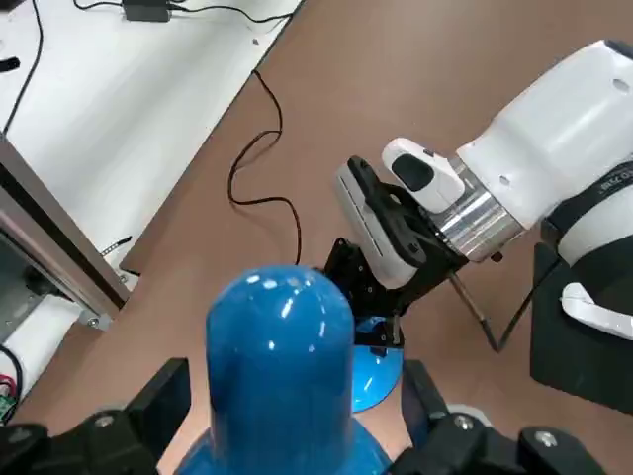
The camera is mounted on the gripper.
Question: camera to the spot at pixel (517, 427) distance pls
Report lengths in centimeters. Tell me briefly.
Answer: It's 42.0 cm away.

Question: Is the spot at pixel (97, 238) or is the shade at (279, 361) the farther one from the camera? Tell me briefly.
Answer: The spot at pixel (97, 238) lies farther out.

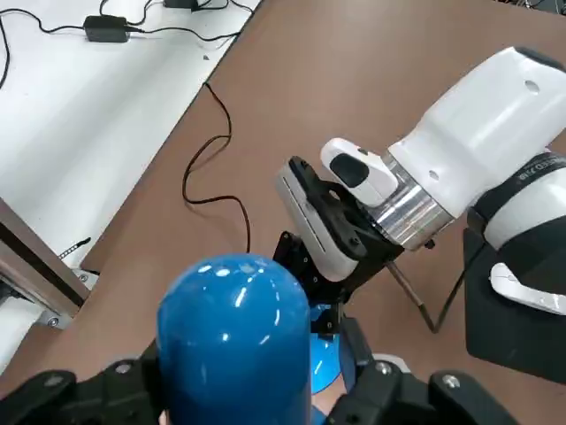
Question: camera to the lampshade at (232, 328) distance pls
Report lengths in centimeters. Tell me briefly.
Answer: It's 10.5 cm away.

